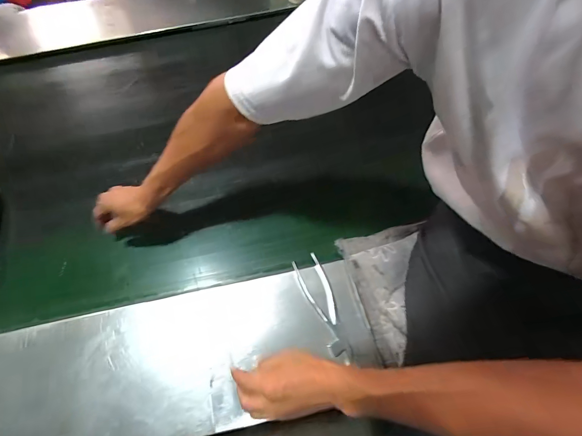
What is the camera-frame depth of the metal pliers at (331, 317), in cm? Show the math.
Edges: (294, 262), (340, 361)
True size parallel to the image plane ≈ 19.6 cm
Size in pixels = sqrt((340 - 294)^2 + (361 - 262)^2) = 109 px
Focal length ≈ 310 px
Depth = focal length * true size / size in pixels = 310 * 19.6 / 109 = 55.7 cm
